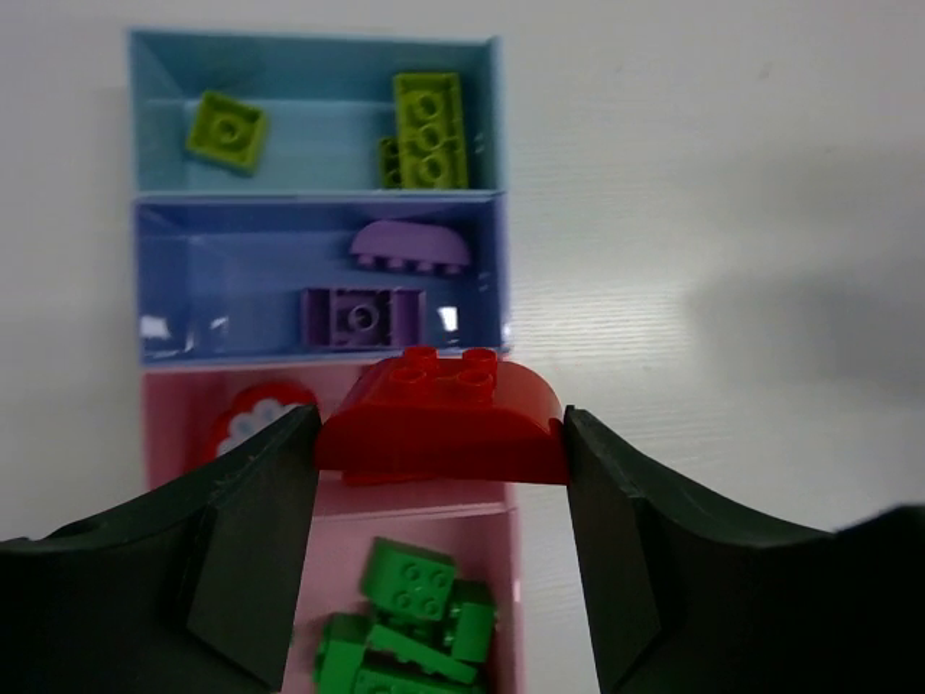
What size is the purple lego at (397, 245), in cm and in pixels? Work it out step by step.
Actual size ~ 6.1 cm
Edges: (353, 241), (469, 252)
Size in the image = sqrt((469 - 353)**2 + (252 - 241)**2) = 117 px
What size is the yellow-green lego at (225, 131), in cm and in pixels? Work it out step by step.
Actual size ~ 3.6 cm
Edges: (194, 120), (263, 144)
Size in the image = sqrt((263 - 194)**2 + (144 - 120)**2) = 73 px
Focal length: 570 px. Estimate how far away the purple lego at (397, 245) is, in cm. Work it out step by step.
Depth = focal length * actual size / size in the image = 570 * 6.1 / 117 = 29.7 cm
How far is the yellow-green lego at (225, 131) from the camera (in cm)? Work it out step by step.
Depth = focal length * actual size / size in the image = 570 * 3.6 / 73 = 28.1 cm
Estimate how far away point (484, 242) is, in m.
0.28
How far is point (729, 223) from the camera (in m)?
0.36
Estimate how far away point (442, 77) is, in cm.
28.8
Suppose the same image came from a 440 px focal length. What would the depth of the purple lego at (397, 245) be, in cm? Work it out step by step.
Depth = focal length * actual size / size in the image = 440 * 6.1 / 117 = 22.9 cm
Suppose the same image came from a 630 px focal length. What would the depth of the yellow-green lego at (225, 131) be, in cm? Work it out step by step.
Depth = focal length * actual size / size in the image = 630 * 3.6 / 73 = 31.1 cm
